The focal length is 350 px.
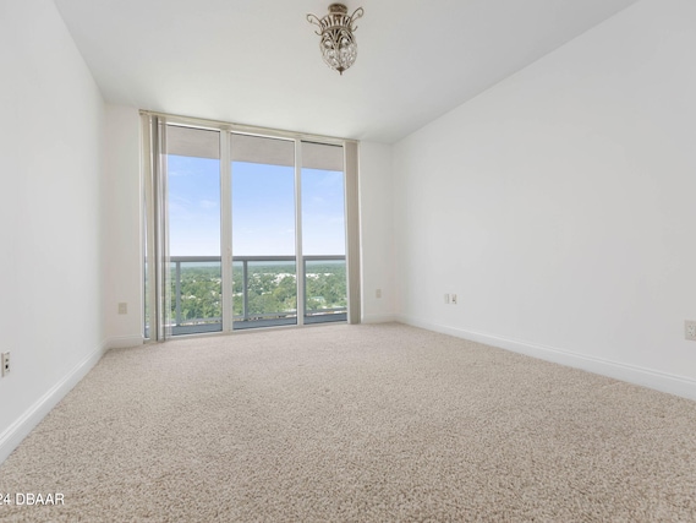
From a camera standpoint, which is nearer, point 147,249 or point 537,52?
point 537,52

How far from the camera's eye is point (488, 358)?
8.64 feet

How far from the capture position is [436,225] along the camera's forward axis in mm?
3756

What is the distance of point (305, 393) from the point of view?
197 centimetres

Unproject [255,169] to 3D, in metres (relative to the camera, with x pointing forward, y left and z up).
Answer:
(4.05, 1.08, 1.07)

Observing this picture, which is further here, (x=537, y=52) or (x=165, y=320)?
(x=165, y=320)

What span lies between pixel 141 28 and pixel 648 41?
3098 millimetres

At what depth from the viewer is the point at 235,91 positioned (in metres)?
3.07

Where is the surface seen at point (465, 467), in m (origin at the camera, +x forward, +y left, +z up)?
(1.20, -0.41, -0.72)

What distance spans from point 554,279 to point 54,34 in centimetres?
357

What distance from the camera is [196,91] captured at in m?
3.07

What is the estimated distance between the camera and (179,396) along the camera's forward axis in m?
2.00

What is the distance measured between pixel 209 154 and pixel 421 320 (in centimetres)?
303

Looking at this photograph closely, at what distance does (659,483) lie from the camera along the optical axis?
108 cm

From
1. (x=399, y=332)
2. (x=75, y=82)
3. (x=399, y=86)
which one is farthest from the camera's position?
(x=399, y=332)

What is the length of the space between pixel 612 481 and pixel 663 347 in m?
1.24

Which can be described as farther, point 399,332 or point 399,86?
point 399,332

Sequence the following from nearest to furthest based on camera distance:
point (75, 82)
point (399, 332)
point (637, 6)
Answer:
point (637, 6) < point (75, 82) < point (399, 332)

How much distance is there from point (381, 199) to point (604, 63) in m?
2.65

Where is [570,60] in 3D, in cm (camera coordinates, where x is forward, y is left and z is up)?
(238, -156, 141)

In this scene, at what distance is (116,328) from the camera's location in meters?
3.29

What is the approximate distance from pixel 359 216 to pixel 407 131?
3.81 feet

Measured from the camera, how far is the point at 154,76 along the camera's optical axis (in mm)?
2833
